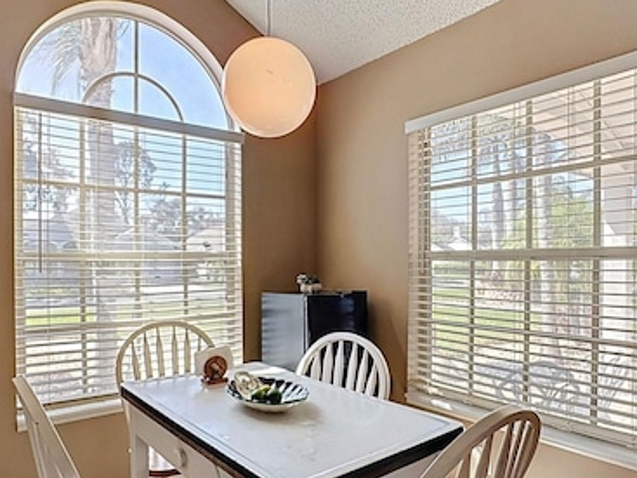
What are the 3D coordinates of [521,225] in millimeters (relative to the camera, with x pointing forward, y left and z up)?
(2287, -879, 56)

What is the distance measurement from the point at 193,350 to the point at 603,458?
1887 millimetres

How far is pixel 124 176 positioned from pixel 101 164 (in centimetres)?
12

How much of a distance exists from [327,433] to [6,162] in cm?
187

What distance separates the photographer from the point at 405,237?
2.77 meters

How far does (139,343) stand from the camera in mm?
2579

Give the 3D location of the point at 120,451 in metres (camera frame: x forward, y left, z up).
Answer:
(2.52, 1.02, -1.09)

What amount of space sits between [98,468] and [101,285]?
91cm

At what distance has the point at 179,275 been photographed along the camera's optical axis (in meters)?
2.82

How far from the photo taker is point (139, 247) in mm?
2675

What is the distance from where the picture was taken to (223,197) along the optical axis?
3.01m

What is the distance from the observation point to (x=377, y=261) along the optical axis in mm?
2930

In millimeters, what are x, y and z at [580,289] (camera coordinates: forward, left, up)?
(2091, -1040, -205)

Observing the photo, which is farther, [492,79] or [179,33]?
[179,33]

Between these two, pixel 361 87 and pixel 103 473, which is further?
pixel 361 87

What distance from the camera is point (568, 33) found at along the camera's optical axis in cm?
215

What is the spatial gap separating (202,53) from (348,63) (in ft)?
2.77

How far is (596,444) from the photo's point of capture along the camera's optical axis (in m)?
2.02

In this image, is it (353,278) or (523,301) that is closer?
(523,301)

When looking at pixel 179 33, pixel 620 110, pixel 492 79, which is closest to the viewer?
pixel 620 110

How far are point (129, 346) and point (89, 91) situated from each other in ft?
4.23

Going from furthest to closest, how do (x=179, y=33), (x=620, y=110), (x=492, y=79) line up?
(x=179, y=33)
(x=492, y=79)
(x=620, y=110)

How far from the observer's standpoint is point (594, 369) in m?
2.04
